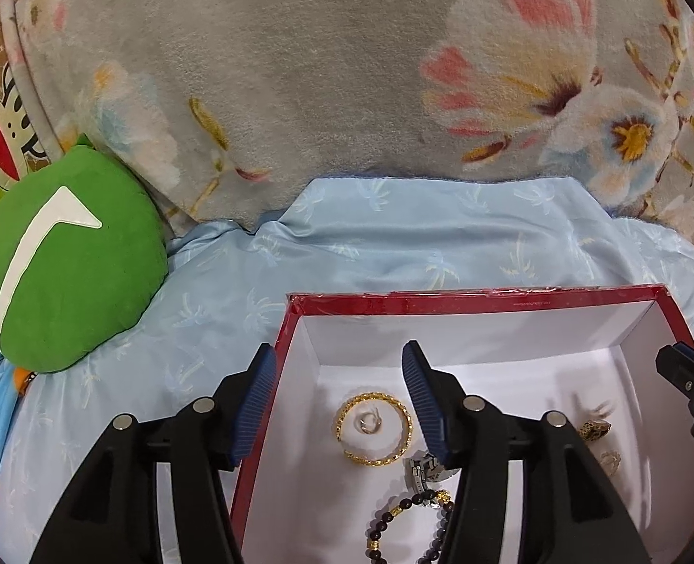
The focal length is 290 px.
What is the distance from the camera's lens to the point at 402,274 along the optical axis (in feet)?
0.903

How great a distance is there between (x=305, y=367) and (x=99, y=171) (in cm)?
37.1

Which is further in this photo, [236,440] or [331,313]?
[331,313]

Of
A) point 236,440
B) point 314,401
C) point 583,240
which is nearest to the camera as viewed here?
point 236,440

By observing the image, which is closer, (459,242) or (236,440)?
(236,440)

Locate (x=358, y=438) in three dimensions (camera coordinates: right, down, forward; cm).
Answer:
(0.9, 11.6, 19.5)

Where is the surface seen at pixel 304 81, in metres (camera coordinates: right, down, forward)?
(-0.037, -0.180, 0.217)

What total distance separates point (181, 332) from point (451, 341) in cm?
25.1

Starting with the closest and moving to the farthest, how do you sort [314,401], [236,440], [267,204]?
1. [236,440]
2. [314,401]
3. [267,204]

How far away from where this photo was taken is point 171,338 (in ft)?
0.850

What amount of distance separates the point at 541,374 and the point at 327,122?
306 mm

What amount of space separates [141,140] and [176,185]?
0.079m

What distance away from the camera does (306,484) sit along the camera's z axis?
6.85 inches

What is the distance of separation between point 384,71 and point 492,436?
0.866 feet

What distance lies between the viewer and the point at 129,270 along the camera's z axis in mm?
288

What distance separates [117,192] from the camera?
28.1 centimetres

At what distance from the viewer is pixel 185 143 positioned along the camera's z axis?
0.881 feet

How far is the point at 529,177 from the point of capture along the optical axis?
0.273 metres

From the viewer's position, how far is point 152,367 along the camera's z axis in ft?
0.788

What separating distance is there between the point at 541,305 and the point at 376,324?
0.382 ft

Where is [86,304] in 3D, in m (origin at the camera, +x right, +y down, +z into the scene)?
(-0.312, 0.031, 0.247)

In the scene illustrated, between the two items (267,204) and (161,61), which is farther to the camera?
(267,204)

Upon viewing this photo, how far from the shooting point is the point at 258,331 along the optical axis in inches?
10.16
